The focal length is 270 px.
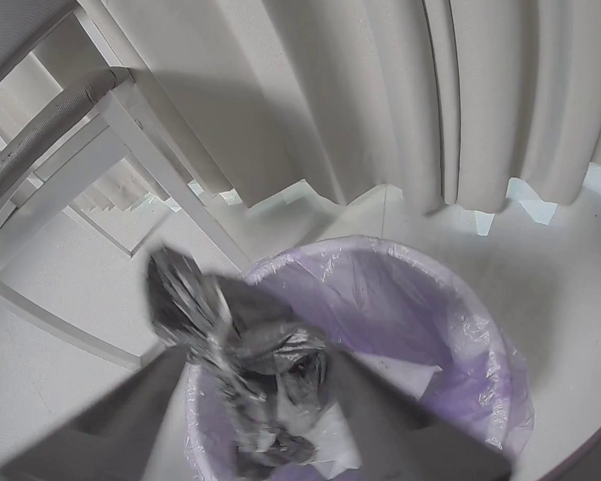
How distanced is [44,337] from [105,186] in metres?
0.587

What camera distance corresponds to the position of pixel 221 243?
401mm

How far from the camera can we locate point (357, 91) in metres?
0.379

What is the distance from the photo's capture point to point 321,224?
1.869 ft

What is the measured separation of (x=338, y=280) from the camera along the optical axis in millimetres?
227

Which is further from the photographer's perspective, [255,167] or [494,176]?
[255,167]

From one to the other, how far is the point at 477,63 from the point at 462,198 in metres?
0.232

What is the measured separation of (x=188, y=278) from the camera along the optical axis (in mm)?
117

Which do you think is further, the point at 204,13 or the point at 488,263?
the point at 488,263

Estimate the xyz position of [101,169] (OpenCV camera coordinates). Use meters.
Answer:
(-0.222, -0.076, 0.243)

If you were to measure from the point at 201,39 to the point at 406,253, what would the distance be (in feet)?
1.421

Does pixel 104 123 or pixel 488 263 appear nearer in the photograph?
pixel 104 123

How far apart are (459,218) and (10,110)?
55.39 inches

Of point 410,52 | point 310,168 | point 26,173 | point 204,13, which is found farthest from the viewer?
point 310,168

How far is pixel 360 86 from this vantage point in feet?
1.219

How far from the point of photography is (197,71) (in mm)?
378

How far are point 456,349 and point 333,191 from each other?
14.85 inches

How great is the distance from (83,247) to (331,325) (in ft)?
3.579

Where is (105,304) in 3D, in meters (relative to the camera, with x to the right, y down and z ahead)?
(-0.551, 0.201, 0.643)

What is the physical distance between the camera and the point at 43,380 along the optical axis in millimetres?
528

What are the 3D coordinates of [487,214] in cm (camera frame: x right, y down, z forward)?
(34.4, -3.9, 44.8)

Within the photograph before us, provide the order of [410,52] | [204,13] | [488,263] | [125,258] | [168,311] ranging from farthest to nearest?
[125,258], [488,263], [204,13], [410,52], [168,311]

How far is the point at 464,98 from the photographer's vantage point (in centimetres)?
28.9
